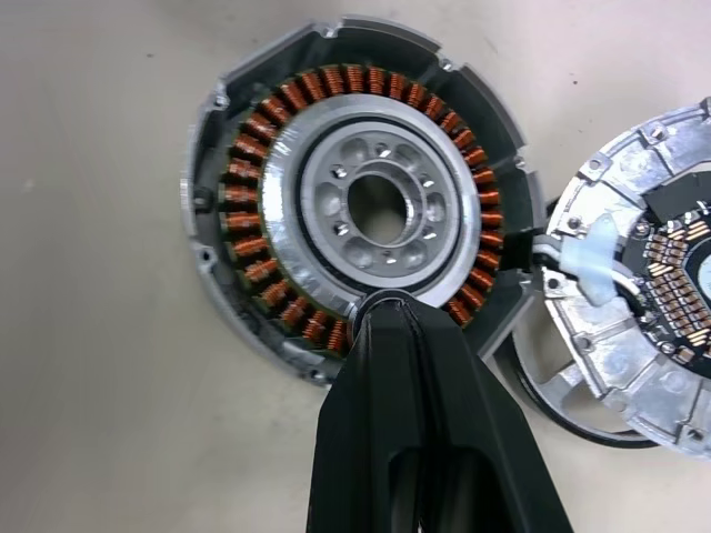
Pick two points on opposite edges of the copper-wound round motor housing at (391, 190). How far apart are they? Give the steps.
Actual size ~ 9.1 cm
Edges: (186, 226), (526, 168)
Size in the image = sqrt((526 - 186)**2 + (226 - 168)**2) = 345 px
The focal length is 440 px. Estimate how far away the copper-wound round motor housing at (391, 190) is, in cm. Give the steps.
Depth = focal length * actual size / size in the image = 440 * 9.1 / 345 = 11.6 cm
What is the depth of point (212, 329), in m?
0.11
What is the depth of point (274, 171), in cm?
10.4
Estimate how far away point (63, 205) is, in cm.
10.4
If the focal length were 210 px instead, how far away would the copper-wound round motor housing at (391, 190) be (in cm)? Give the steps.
Depth = focal length * actual size / size in the image = 210 * 9.1 / 345 = 5.5 cm
